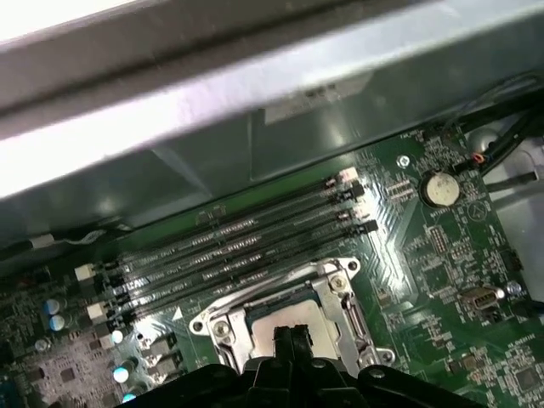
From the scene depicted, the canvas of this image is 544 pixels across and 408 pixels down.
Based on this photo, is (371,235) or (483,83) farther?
(371,235)

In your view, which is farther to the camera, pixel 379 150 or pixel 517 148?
pixel 517 148

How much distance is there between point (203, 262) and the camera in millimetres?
193

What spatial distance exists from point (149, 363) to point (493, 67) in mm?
221

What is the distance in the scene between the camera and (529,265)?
0.22m

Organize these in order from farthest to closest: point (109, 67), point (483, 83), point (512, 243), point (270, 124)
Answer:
point (512, 243) → point (483, 83) → point (270, 124) → point (109, 67)

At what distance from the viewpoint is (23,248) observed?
142 millimetres

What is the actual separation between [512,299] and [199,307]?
0.619ft

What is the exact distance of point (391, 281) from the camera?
0.654ft

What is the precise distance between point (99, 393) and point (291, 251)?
0.435 feet

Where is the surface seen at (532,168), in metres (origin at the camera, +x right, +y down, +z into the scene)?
(0.180, -0.027, 0.229)

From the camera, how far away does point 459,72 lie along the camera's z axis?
12.5 centimetres

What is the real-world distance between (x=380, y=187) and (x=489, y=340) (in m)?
0.11

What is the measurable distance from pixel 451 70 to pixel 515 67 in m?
0.06

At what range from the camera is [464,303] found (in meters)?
0.20

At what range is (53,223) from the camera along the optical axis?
131mm

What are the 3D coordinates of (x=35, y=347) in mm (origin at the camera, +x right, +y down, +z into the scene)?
(-130, 77, 184)

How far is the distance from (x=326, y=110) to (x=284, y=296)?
0.378 feet

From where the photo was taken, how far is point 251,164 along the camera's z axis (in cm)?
14.5

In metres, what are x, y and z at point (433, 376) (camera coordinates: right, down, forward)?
(0.096, 0.099, 0.197)

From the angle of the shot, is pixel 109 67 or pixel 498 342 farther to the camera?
pixel 498 342

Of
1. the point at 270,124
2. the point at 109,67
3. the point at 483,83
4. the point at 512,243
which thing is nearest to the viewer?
the point at 109,67

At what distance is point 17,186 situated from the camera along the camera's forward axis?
0.04 meters
